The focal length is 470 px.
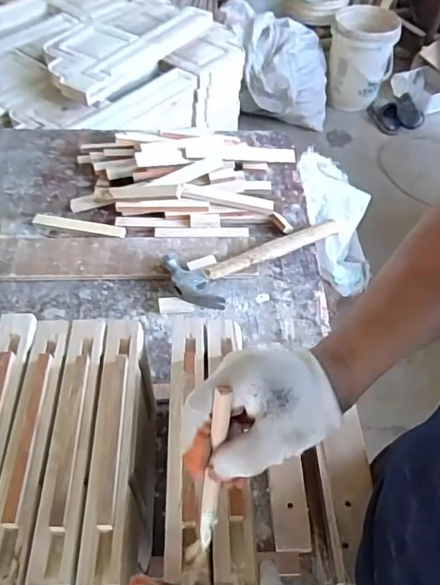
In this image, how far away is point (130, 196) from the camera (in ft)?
2.875

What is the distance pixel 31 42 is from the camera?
1.634m

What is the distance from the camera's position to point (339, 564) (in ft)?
1.665

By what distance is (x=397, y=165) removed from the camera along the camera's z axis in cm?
218.8

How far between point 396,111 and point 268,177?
1.719m

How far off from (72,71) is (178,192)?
2.501 ft

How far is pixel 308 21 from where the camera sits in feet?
7.888

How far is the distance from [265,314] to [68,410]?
1.352 ft

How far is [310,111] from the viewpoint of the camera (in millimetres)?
2324

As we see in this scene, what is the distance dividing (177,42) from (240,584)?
1614 millimetres

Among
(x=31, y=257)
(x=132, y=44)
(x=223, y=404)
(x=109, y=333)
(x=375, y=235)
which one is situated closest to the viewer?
(x=223, y=404)

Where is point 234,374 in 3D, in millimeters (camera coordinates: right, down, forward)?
(10, 55, 310)

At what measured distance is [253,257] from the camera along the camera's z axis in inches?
32.40

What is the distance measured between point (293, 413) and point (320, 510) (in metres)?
0.353

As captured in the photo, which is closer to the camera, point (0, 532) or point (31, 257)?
point (0, 532)

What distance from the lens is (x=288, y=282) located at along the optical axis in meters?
0.829

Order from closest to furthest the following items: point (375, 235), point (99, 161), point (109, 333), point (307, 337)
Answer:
point (109, 333) < point (307, 337) < point (99, 161) < point (375, 235)

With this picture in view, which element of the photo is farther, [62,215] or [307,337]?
[62,215]

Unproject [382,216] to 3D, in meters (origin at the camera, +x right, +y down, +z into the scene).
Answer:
(0.697, -0.318, 2.066)

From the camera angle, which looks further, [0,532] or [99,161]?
[99,161]

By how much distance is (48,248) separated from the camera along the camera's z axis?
857 mm

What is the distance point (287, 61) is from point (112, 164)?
5.244ft

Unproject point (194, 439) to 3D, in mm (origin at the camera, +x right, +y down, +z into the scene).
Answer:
(-17, 99, 306)
